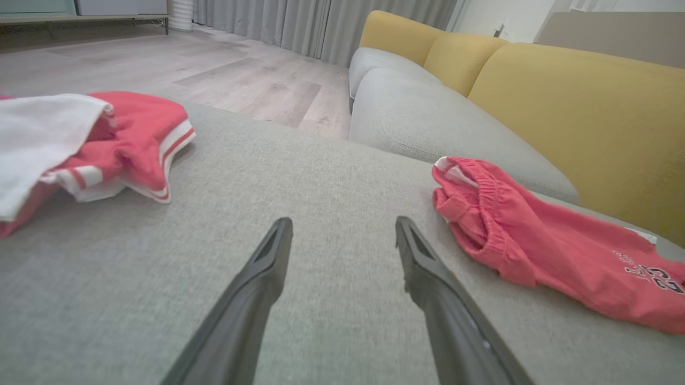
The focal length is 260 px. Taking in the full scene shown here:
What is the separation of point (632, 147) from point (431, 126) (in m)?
0.49

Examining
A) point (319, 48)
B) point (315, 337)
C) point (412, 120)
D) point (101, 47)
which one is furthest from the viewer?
point (319, 48)

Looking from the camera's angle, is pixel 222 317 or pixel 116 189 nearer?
pixel 222 317

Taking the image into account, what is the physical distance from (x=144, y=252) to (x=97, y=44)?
230.6 cm

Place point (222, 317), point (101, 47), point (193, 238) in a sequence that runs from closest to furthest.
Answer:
1. point (222, 317)
2. point (193, 238)
3. point (101, 47)

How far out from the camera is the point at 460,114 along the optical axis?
805 millimetres

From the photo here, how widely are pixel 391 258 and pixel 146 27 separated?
326.0 centimetres

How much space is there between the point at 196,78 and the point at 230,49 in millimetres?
1113

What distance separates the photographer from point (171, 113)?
23.2 centimetres

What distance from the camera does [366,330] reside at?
0.496ft

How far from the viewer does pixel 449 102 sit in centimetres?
94.0

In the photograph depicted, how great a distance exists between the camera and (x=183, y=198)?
0.20 meters

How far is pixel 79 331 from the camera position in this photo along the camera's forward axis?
11.7 centimetres

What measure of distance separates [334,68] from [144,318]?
3.29 metres

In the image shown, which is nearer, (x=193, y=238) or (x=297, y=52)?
(x=193, y=238)

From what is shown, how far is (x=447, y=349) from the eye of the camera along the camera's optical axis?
6.5 centimetres

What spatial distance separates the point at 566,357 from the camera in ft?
0.55

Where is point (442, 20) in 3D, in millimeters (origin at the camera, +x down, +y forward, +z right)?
(-2191, 3047, 1190)

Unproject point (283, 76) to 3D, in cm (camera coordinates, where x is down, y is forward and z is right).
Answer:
(-103.5, 210.5, -48.0)

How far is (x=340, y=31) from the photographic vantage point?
3.13 m

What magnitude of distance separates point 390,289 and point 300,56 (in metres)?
3.50

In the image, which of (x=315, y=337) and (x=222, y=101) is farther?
(x=222, y=101)

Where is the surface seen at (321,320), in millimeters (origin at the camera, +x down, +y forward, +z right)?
(67, 150, -12)
